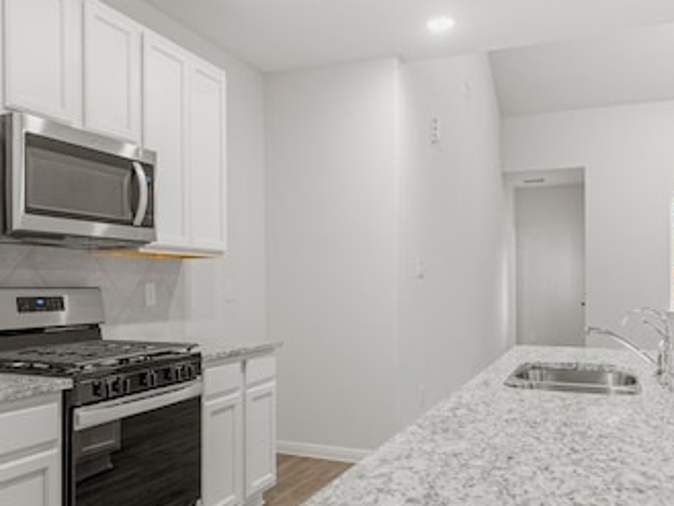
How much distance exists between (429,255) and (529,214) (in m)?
4.99

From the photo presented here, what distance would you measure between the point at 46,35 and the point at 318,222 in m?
2.37

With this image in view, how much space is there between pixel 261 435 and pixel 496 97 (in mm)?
5853

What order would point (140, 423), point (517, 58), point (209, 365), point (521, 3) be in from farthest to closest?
1. point (517, 58)
2. point (521, 3)
3. point (209, 365)
4. point (140, 423)

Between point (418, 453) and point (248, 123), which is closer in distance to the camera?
point (418, 453)

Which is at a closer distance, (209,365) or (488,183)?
(209,365)

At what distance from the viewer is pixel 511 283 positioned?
368 inches

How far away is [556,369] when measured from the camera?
2.57m

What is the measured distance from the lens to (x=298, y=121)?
15.3ft

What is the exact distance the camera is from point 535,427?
1.44 metres

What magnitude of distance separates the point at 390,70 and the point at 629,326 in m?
4.75

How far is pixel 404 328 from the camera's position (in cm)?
446

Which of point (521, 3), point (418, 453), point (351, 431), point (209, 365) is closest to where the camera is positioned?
point (418, 453)

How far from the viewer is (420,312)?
4.85 meters

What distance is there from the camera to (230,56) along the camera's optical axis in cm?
439

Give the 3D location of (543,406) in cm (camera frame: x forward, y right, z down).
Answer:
(168, 51, 38)

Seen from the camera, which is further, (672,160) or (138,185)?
(672,160)

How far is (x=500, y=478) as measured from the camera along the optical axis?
41.3 inches

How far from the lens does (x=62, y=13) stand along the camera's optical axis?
8.27 ft

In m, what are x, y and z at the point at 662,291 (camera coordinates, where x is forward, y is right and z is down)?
(7.56, 3.51, 0.44)

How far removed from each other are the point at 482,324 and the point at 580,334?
256 centimetres

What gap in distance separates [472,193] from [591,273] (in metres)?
2.10

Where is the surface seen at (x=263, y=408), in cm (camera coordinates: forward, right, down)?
(334, -37, 78)
